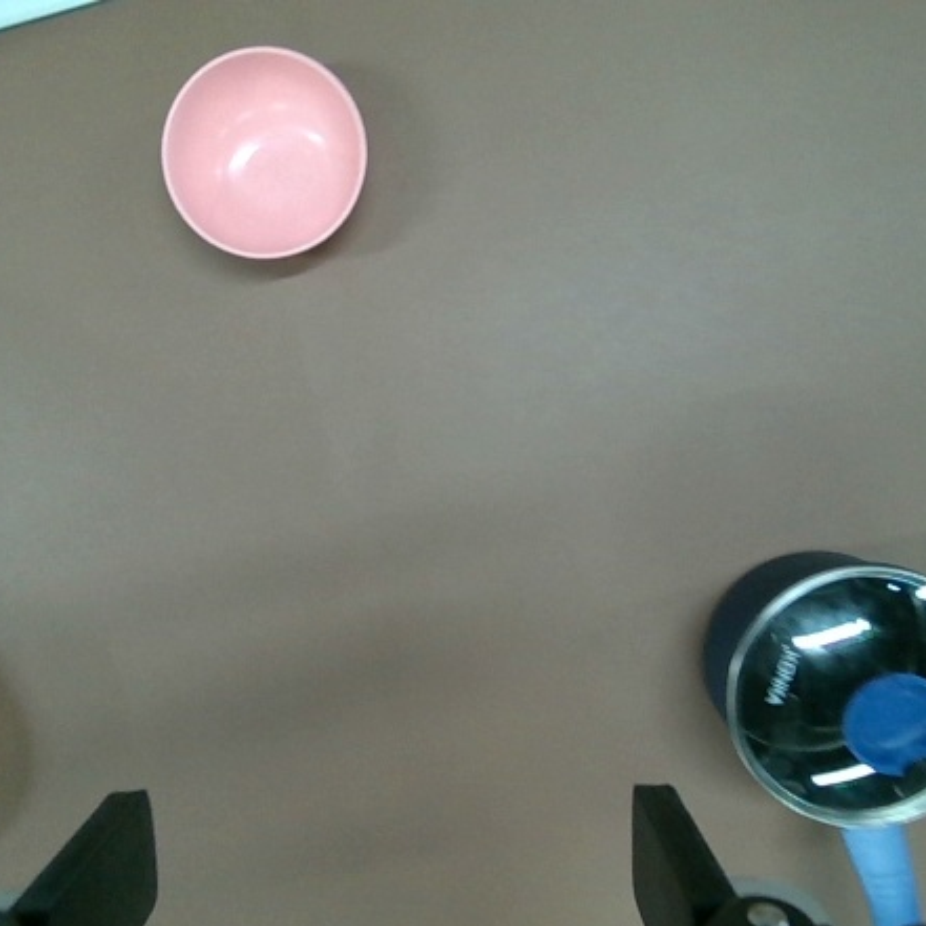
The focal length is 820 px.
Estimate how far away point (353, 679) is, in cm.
62.5
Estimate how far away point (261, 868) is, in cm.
64.4
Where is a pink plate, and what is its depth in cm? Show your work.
Location: (263, 135)
Endpoints: (264, 47), (264, 257)
Size in pixels = 257 - 47 = 210 px
True size ~ 13.7 cm
Depth = focal length * true size / size in pixels = 820 * 13.7 / 210 = 53.5 cm
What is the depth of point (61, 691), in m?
0.639
